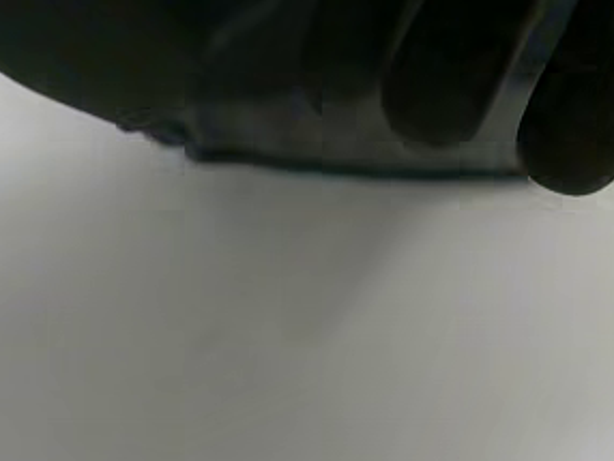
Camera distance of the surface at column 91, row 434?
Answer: Estimated at 29.2 centimetres.
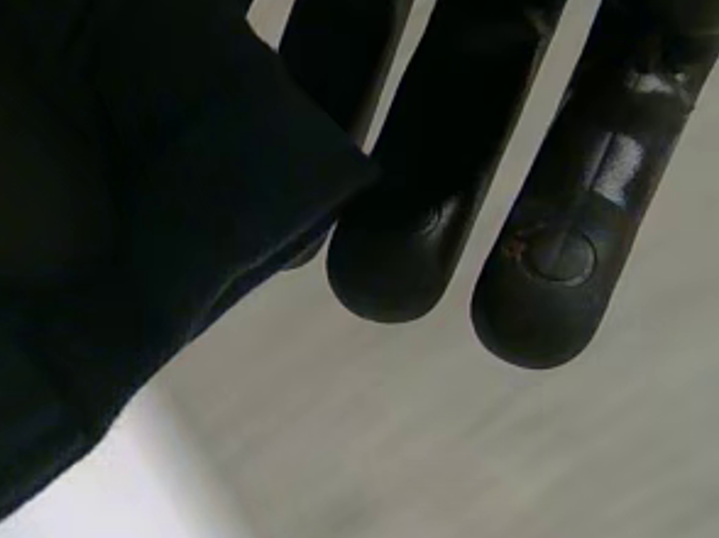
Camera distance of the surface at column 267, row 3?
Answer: Estimated at 60.5 centimetres.
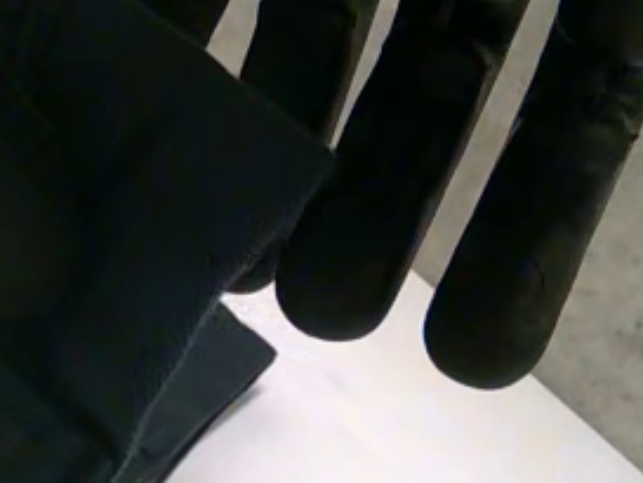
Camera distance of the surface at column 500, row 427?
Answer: Estimated at 57.8 centimetres.
